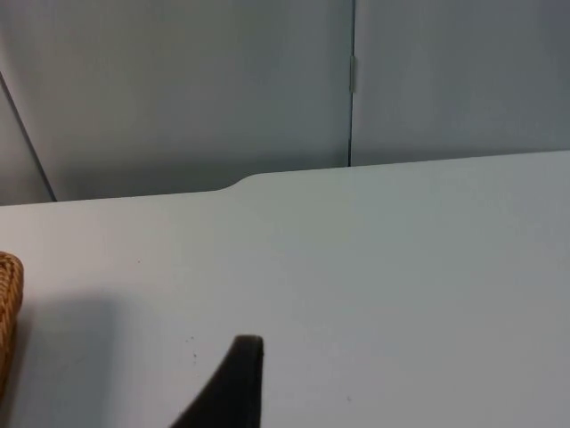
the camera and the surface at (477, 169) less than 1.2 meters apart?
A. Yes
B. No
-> A. Yes
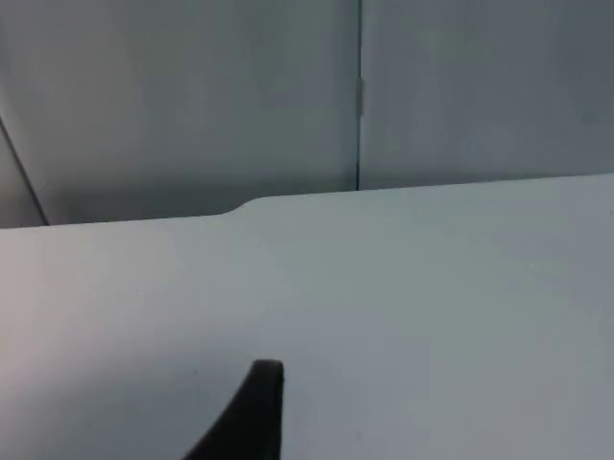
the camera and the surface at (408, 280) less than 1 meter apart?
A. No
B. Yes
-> B. Yes
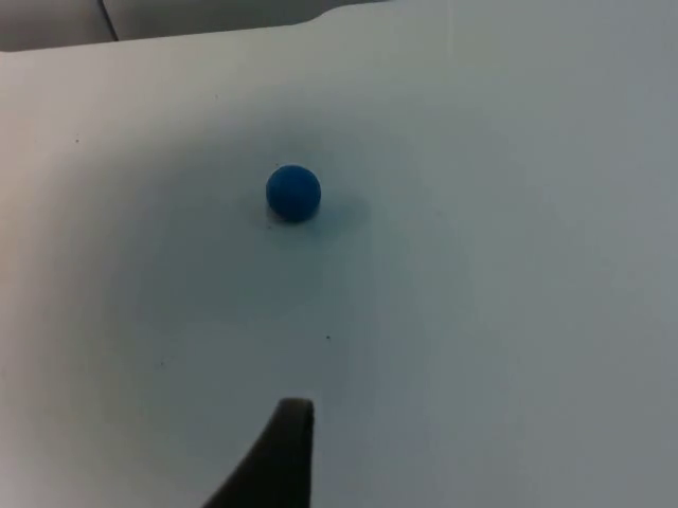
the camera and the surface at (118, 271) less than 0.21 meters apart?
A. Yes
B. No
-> B. No
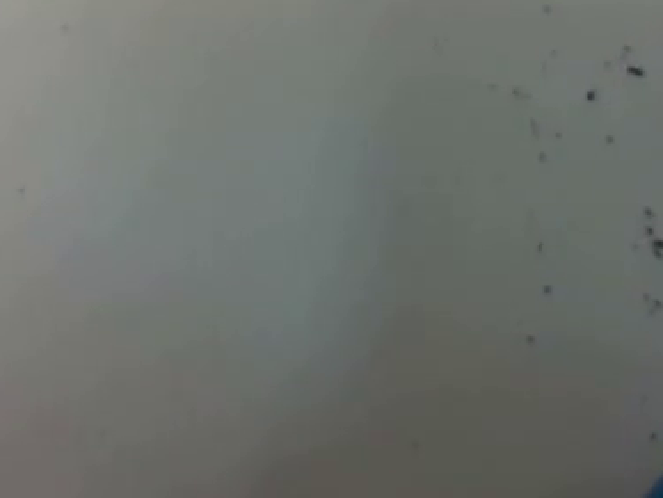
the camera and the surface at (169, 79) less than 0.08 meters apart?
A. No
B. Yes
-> A. No
